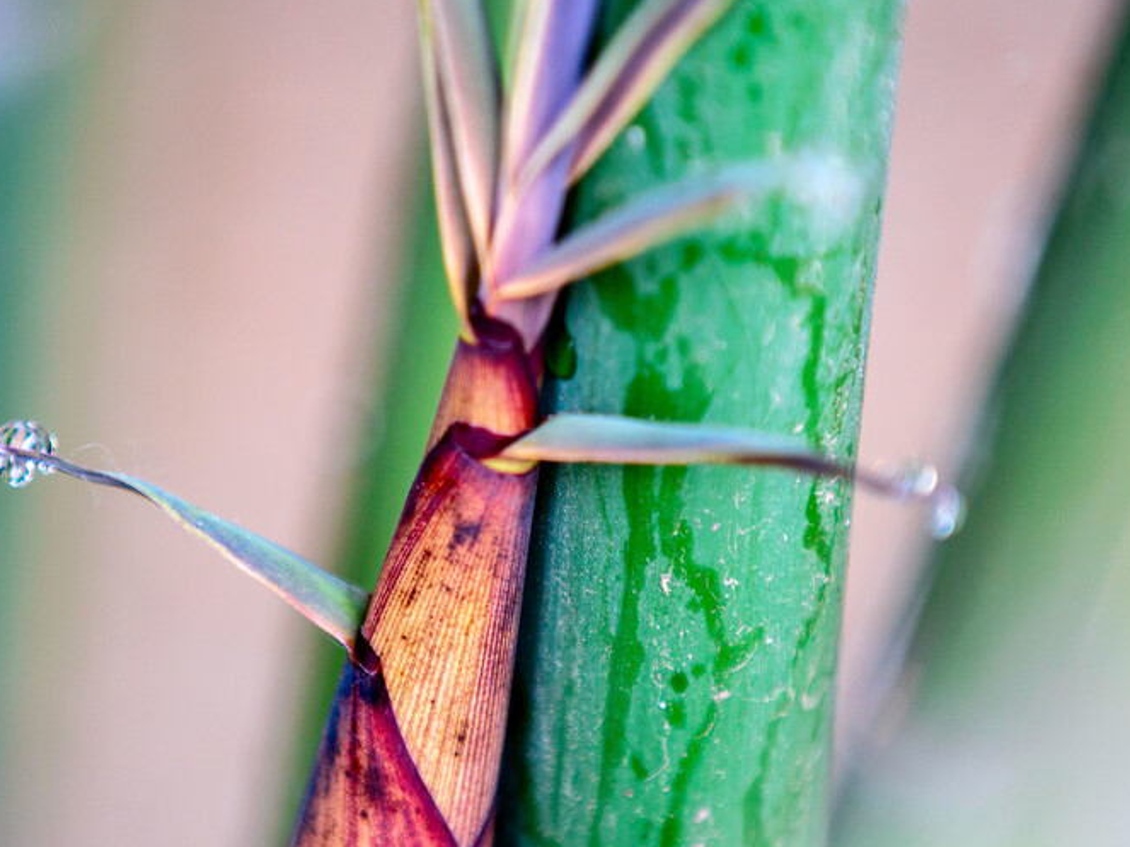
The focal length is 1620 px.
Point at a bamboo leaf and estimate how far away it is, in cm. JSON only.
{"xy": [212, 529], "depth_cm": 11.6}
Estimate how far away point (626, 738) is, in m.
0.127
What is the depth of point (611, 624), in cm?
12.5
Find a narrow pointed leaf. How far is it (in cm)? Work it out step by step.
Position in the image: (720, 450)
Edge pixels: (488, 457), (953, 488)
Size in the image = √((953 − 488)² + (488 − 457)²) = 466 px
True size ≈ 3.2 cm
Depth = focal length × true size ÷ size in the image = 1620 × 3.2 ÷ 466 = 11.1 cm
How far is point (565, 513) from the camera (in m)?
0.124
